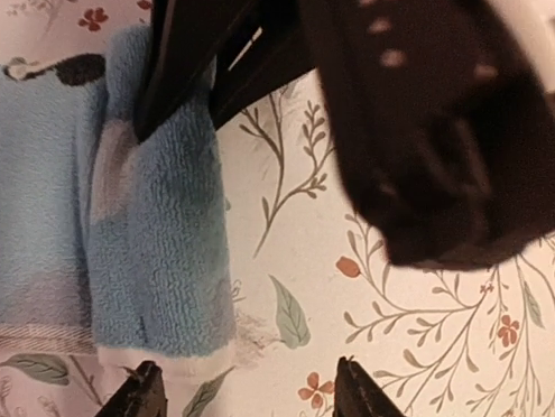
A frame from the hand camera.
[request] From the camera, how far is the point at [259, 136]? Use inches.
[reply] 6.6 in or so.
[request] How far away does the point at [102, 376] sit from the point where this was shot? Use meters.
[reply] The camera is 0.135 m from the point at [102, 376].
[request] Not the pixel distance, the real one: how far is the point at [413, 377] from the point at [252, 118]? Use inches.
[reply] ~5.4 in
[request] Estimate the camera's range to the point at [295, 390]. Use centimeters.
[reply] 14.6 cm or so.
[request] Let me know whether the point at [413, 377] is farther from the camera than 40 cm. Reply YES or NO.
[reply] NO.
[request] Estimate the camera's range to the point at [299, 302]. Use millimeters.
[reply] I'd say 155 mm.
